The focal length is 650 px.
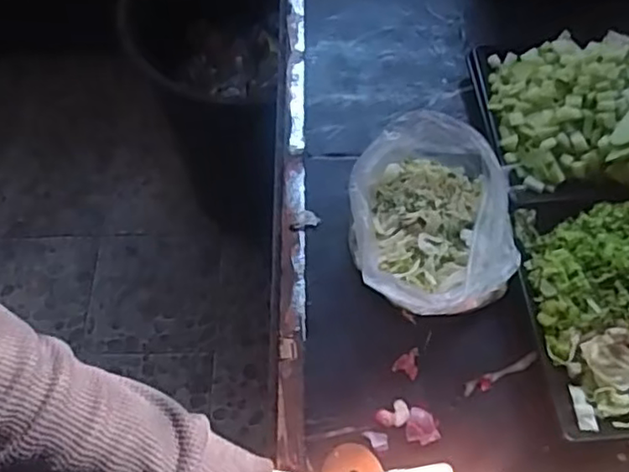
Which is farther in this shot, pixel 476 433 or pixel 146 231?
pixel 146 231

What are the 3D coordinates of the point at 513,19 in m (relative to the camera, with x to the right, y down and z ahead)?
(0.235, -0.256, 0.755)

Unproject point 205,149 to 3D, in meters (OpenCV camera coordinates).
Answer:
(-0.277, -0.221, 1.635)

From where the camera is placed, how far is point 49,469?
393 mm

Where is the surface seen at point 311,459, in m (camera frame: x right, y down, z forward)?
(-0.003, 0.173, 0.516)

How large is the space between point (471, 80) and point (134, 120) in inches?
45.82

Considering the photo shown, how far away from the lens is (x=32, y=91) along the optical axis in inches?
66.50

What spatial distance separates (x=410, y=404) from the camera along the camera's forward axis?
53.3cm

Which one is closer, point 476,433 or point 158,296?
point 476,433

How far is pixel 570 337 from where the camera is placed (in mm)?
531

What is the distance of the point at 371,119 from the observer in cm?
65.1

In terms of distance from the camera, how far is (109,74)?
5.558 ft

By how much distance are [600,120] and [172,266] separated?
3.660 feet

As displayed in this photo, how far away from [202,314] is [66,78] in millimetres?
767

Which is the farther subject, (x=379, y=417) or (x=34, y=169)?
(x=34, y=169)

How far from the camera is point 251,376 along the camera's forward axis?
1369mm

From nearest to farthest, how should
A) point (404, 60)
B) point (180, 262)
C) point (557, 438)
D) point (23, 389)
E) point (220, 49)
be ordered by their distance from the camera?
point (23, 389) < point (557, 438) < point (404, 60) < point (220, 49) < point (180, 262)

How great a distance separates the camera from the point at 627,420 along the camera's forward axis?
0.51 meters

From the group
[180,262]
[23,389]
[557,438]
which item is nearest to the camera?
[23,389]

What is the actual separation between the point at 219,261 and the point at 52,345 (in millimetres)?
1103

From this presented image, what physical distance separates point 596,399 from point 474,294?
0.13 m

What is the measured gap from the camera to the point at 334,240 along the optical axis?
59.7cm

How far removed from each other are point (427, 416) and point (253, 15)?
3.825 feet
